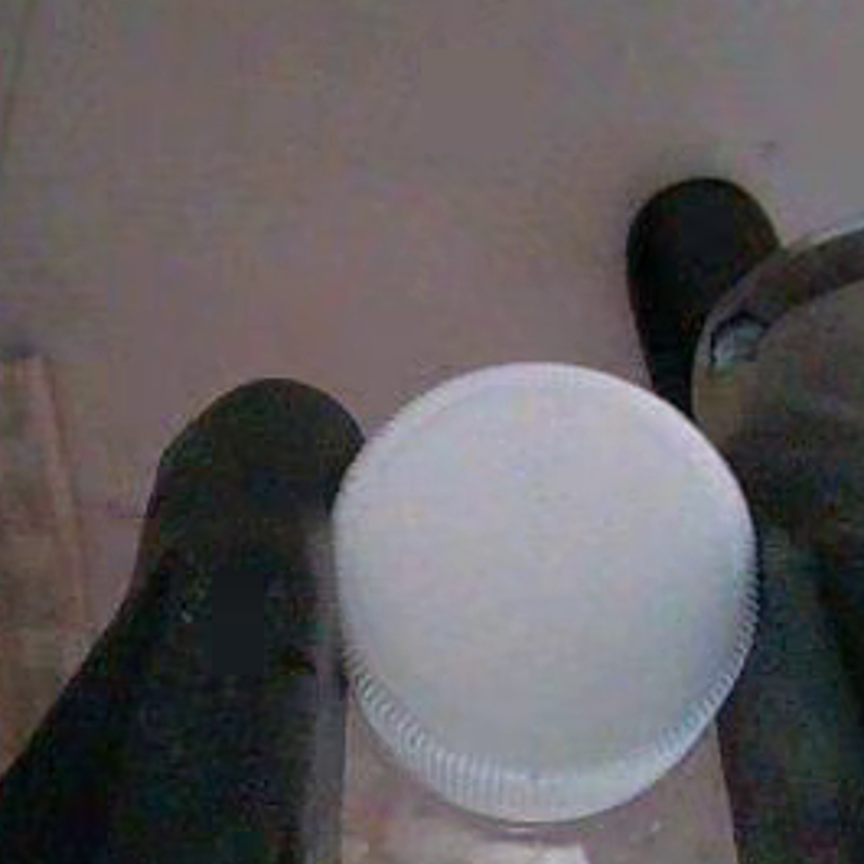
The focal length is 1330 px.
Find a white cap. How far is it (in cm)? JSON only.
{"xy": [539, 529], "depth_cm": 8.5}
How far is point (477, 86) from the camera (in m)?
0.609
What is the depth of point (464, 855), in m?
0.100
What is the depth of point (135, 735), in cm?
6.4
